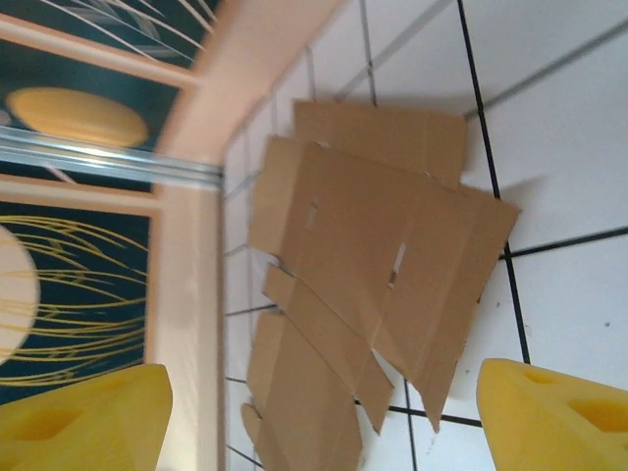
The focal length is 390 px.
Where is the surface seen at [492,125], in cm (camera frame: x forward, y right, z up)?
(25.0, 11.6, 7.4)

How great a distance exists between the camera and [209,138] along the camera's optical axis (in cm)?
67.1

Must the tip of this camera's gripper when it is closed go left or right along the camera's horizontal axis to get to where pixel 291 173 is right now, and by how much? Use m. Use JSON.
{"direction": "left", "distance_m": 0.028}

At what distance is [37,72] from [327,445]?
55.8 centimetres

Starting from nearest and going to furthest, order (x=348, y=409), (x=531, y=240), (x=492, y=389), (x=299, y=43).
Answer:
(x=492, y=389)
(x=531, y=240)
(x=348, y=409)
(x=299, y=43)

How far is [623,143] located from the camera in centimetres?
18.8

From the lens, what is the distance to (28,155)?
620mm

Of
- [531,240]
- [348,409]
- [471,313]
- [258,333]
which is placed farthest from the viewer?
[258,333]

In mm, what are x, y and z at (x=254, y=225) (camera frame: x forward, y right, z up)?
(522, -79, 19)

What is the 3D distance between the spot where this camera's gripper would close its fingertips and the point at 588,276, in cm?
17.4

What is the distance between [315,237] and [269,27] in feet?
0.800

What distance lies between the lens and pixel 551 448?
0.214ft

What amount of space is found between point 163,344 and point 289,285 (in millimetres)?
353

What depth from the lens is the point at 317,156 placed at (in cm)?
43.0

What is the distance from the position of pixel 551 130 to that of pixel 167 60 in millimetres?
441

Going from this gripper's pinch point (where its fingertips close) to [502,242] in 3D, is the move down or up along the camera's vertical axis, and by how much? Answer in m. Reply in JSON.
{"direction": "up", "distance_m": 0.032}

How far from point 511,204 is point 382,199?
0.389 feet

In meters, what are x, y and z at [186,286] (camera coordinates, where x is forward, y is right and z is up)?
(0.726, -0.238, -0.087)

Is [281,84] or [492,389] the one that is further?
[281,84]

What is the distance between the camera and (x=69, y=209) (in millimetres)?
652

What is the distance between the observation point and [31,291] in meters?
0.600

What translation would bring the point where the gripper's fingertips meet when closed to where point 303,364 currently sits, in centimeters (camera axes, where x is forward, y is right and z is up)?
(32.6, -1.3, -10.1)

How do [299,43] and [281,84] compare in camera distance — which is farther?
[281,84]

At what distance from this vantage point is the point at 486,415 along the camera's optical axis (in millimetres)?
89

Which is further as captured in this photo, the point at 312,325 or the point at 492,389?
the point at 312,325

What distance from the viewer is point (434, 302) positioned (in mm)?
276

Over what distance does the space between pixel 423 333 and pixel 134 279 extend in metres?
0.563
